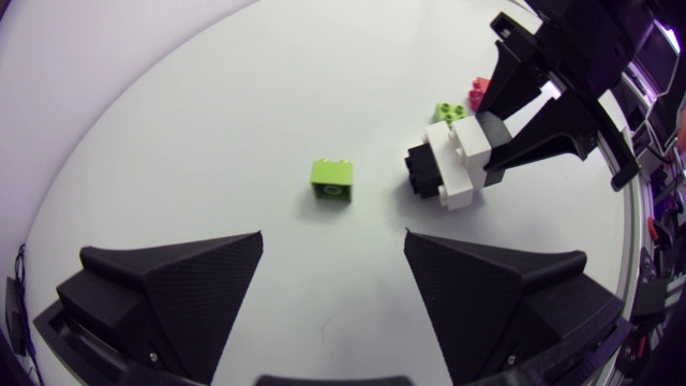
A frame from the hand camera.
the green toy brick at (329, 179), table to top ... 3.2 cm
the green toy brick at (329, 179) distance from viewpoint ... 18.0 cm
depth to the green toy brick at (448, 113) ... 21.7 cm
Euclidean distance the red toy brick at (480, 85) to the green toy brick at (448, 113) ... 6.9 cm
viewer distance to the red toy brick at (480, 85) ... 22.7 cm
